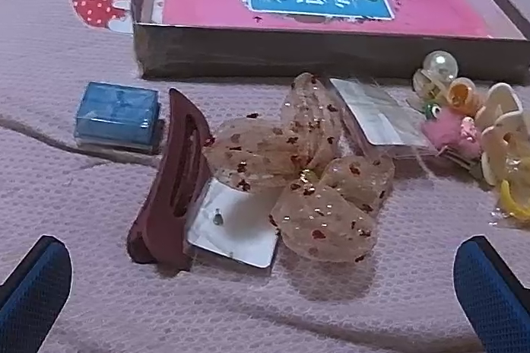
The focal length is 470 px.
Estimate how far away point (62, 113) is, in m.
0.262
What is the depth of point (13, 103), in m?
0.263
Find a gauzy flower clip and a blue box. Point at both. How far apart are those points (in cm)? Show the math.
Gauzy flower clip: at (333, 195), depth ≈ 21.3 cm
Blue box: at (117, 116), depth ≈ 24.0 cm
Gap in the image plane ≈ 11.5 cm
Depth gap = 24.0 - 21.3 = 2.7 cm
Straight-line distance = sqrt(gap in the image plane^2 + depth gap^2) = sqrt(11.5^2 + 2.7^2) = 11.8 cm
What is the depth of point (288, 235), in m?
0.192
